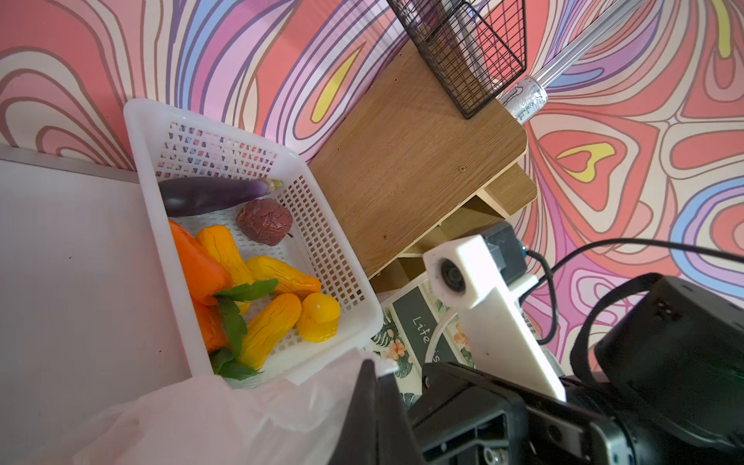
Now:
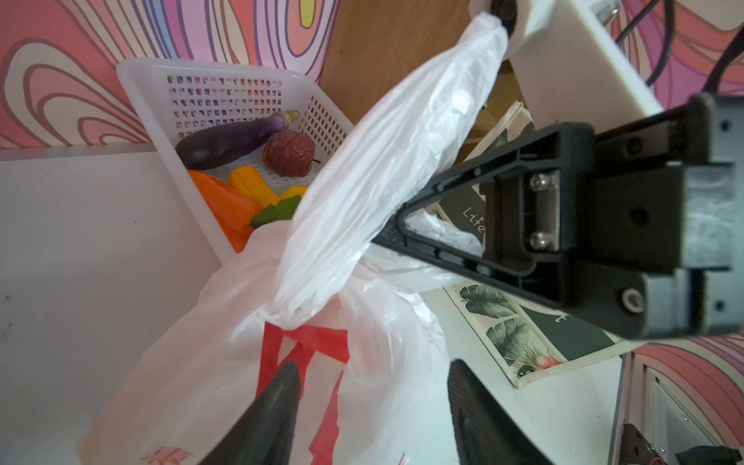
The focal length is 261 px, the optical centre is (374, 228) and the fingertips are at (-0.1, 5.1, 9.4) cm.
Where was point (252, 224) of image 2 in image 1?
[215, 295]
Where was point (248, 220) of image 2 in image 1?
[212, 290]
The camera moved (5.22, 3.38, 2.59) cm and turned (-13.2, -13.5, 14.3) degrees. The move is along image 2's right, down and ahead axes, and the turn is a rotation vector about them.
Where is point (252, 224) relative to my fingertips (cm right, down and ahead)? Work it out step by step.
In image 1: (215, 295)
Lens distortion: small
Without the rotation = (215, 295) rotated by (13.2, 13.5, -14.3) degrees = (305, 255)
Disparity in x = 305 - 252 = 53 px
Pixels from centre = 305 - 374 = -69 px
Depth = (focal length * move right - pixels from centre * move ahead) / disparity = (261 * 5.22 - (-69) * 2.59) / 53 = (1362.42 - (-178.71)) / 53 = 1541.13 / 53 = 29.1 cm
Right of the camera = (x - centre x) * depth / focal length = (252 - 374) * 29.1 / 261 = -13.6 cm
Down from the camera = (y - centre y) * depth / focal length = (224 - 228) * 29.1 / 261 = -0.4 cm
From the fingertips = (right, down, depth) - fingertips = (-13.6, -0.4, 29.1) - (-0.1, 5.1, 9.4) = (-13.5, -5.5, 19.7) cm
Between the fingers? no
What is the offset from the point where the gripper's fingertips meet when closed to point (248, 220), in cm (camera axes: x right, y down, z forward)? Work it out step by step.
In image 1: (212, 290)
Lens distortion: small
Without the rotation = (212, 290) rotated by (13.2, 13.5, -14.3) degrees = (302, 252)
Disparity in x = 302 - 248 = 54 px
Pixels from centre = 302 - 374 = -72 px
Depth = (focal length * move right - pixels from centre * move ahead) / disparity = (261 * 5.22 - (-72) * 2.59) / 54 = (1362.42 - (-186.48)) / 54 = 1548.9 / 54 = 28.7 cm
Right of the camera = (x - centre x) * depth / focal length = (248 - 374) * 28.7 / 261 = -13.9 cm
Down from the camera = (y - centre y) * depth / focal length = (220 - 228) * 28.7 / 261 = -0.9 cm
From the fingertips = (right, down, depth) - fingertips = (-13.9, -0.9, 28.7) - (-0.1, 5.1, 9.4) = (-13.8, -6.0, 19.3) cm
Between the fingers? no
